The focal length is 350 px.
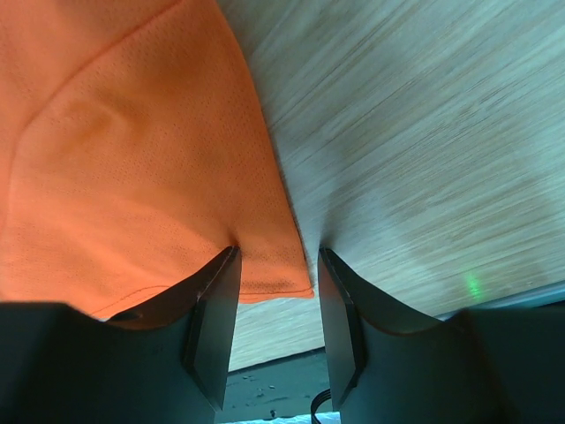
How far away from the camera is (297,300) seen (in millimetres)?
184

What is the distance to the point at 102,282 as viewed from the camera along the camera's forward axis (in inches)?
7.21

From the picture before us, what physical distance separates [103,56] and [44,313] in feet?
0.263

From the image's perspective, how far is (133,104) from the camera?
0.101m

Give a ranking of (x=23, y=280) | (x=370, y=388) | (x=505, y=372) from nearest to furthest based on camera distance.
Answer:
(x=505, y=372) → (x=370, y=388) → (x=23, y=280)

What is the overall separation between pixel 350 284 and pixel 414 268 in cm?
6.4

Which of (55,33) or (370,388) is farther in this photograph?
(55,33)

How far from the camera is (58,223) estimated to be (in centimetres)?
14.6

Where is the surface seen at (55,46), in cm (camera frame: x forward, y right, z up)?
(9.1, -6.1, 4.4)

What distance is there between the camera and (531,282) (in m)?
0.146

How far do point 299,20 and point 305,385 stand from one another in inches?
10.76

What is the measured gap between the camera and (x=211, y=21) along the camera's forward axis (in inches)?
3.26

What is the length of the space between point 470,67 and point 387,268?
0.296 ft

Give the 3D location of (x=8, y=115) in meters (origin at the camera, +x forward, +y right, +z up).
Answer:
(0.109, -0.088, 0.031)

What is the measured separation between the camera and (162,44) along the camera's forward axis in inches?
3.44

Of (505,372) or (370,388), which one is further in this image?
(370,388)

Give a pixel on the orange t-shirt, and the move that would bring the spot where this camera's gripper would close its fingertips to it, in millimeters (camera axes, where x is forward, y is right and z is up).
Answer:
(132, 159), offset (-33, -48, 36)

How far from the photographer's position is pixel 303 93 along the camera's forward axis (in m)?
0.096
